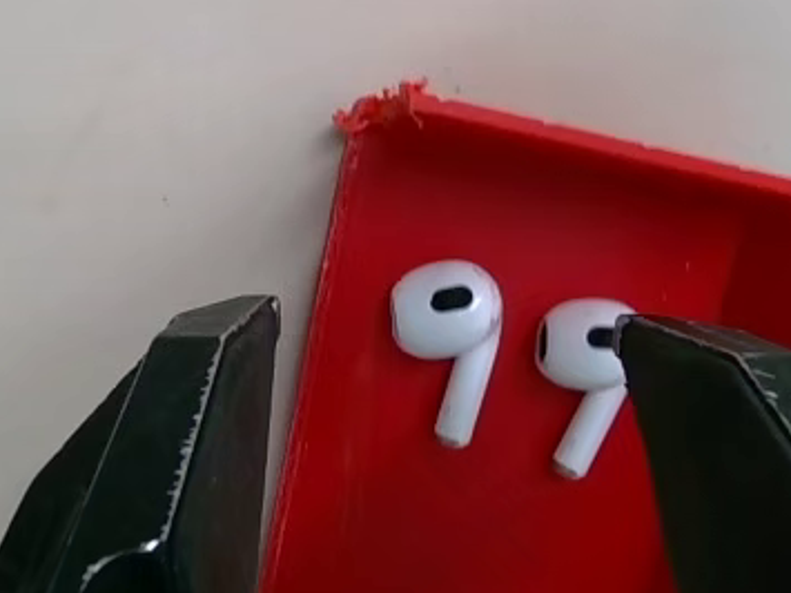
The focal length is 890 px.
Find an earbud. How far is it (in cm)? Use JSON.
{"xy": [442, 302], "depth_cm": 13.3}
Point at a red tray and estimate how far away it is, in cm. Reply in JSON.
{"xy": [477, 571], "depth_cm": 14.9}
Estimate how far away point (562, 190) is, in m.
0.141
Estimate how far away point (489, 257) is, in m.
0.141
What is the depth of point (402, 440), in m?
0.144
